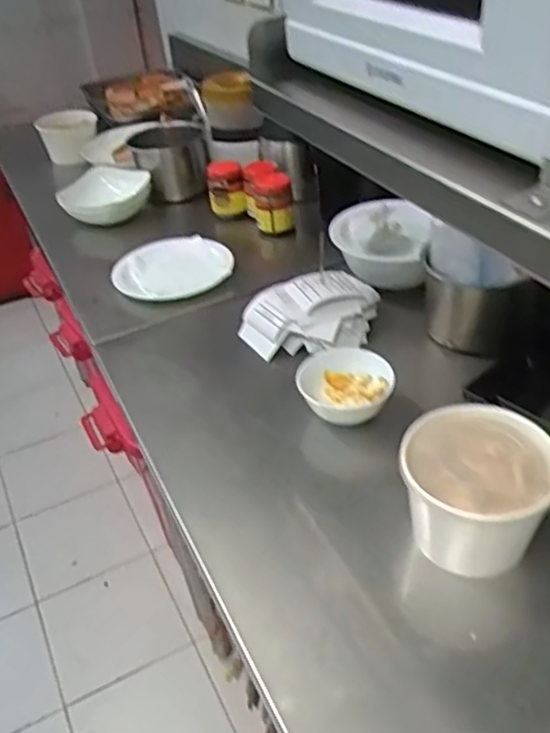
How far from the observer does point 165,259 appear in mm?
1073

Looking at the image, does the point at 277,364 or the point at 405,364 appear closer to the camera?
the point at 277,364

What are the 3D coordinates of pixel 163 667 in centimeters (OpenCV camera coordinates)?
(-24.9, 67.3, 142.7)

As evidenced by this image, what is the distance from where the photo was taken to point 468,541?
1.920 ft

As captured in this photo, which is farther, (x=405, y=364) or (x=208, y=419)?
(x=405, y=364)

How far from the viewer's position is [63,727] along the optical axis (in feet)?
4.454

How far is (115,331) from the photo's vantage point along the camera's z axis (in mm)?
957

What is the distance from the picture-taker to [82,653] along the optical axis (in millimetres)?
1488

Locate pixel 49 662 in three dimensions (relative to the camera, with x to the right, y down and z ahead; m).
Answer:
(-0.521, 0.686, 1.487)

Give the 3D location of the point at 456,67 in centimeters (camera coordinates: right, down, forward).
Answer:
(13.0, -21.3, 47.8)

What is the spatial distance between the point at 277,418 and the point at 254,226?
1.683 feet

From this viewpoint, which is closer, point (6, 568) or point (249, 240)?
point (249, 240)

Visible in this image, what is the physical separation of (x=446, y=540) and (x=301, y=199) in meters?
0.812

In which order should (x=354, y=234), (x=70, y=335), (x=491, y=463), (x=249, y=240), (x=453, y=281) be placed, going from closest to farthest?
(x=491, y=463) < (x=453, y=281) < (x=354, y=234) < (x=249, y=240) < (x=70, y=335)

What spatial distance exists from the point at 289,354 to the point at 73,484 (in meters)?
1.258

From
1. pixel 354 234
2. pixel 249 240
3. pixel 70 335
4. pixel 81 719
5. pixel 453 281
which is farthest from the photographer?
pixel 70 335

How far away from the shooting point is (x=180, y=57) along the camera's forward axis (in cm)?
188.8

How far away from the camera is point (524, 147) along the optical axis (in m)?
0.427

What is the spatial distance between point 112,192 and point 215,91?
0.312 metres

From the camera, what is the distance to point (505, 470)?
0.562 metres

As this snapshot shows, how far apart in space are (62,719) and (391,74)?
55.25 inches

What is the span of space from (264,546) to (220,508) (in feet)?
0.250

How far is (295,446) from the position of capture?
0.770 m
